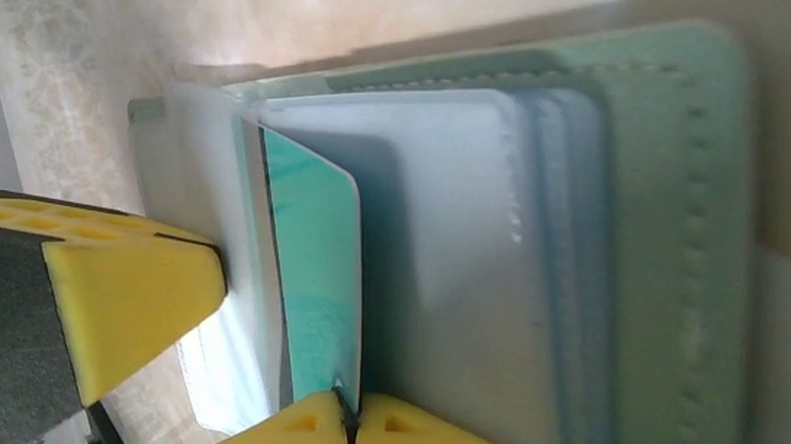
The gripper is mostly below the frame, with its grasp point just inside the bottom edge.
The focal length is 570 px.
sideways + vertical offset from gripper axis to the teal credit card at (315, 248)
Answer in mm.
7 mm to the left, 24 mm up
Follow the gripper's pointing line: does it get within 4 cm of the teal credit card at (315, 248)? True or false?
true
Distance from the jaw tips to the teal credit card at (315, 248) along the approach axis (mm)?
17 mm
